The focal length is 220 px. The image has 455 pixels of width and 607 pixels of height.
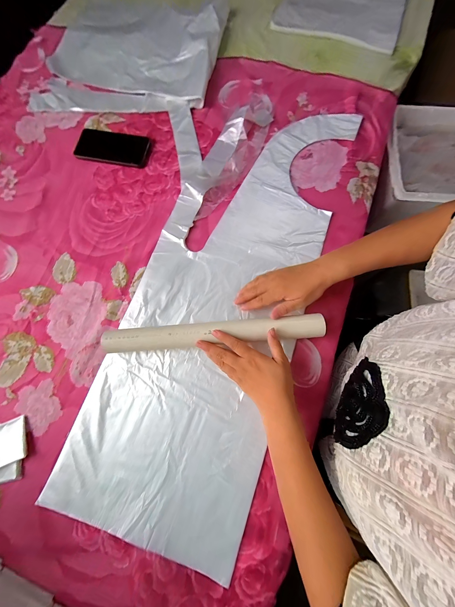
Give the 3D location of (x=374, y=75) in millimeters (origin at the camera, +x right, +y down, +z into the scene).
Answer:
(346, -539, 513)

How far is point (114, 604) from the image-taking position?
0.291 m

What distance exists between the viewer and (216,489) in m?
0.327

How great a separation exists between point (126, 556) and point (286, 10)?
44.40 inches

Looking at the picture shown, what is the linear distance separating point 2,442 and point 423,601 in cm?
52.6

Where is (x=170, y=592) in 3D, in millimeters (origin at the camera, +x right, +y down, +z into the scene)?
(-77, 390, 293)

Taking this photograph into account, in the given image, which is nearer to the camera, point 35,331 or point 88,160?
point 35,331

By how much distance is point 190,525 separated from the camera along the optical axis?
31.6 cm

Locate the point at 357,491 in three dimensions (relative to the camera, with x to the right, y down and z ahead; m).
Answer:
(0.122, 0.177, 0.205)

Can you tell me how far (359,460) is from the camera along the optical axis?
215mm

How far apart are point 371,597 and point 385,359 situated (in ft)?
0.675

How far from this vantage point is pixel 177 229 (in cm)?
42.7

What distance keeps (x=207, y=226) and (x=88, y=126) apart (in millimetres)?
380

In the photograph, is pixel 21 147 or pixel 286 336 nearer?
pixel 286 336

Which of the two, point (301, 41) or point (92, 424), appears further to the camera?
point (301, 41)

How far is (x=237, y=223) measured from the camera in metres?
0.428

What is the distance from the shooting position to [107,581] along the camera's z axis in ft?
0.989

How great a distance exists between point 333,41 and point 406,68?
180 mm

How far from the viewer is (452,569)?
0.432 feet

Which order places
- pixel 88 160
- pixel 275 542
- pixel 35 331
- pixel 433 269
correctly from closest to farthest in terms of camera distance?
1. pixel 433 269
2. pixel 275 542
3. pixel 35 331
4. pixel 88 160

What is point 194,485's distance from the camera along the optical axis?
0.328 metres

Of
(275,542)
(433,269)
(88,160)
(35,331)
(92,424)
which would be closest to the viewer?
(433,269)

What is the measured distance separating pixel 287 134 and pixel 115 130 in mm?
383
